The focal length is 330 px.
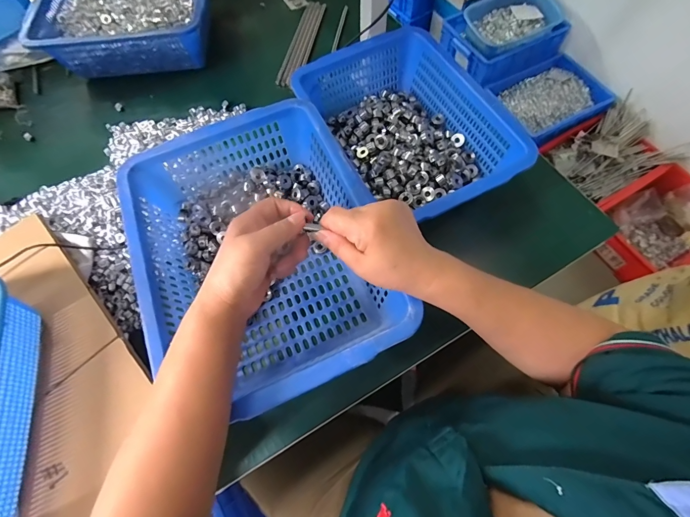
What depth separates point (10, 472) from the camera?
31.4 cm

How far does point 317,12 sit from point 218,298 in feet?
2.30

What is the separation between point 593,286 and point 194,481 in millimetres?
1407

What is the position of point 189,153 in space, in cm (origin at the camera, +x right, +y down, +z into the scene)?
(-21.3, -14.4, 45.5)

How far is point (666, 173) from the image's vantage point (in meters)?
1.23

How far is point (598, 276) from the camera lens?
1213 millimetres

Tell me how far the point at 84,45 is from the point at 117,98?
0.292 feet

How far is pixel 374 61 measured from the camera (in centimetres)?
54.3

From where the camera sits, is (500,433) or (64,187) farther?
(64,187)

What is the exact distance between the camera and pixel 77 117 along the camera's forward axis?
61.6cm

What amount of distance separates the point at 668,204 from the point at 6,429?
1.89 meters

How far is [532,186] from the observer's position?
1.622 ft

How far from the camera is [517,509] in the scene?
0.20 meters

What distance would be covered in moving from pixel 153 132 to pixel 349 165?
395 millimetres

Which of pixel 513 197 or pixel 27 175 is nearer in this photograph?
pixel 513 197

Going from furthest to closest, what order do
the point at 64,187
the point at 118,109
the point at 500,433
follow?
the point at 118,109 > the point at 64,187 > the point at 500,433

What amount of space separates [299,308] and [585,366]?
0.32m

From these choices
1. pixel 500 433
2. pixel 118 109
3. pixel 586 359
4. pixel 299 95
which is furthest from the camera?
pixel 118 109

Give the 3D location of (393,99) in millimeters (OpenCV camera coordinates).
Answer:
(77, -257, 538)

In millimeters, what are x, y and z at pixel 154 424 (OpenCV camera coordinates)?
(-144, 126, 252)

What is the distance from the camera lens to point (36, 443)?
343 millimetres

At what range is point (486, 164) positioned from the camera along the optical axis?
490 millimetres
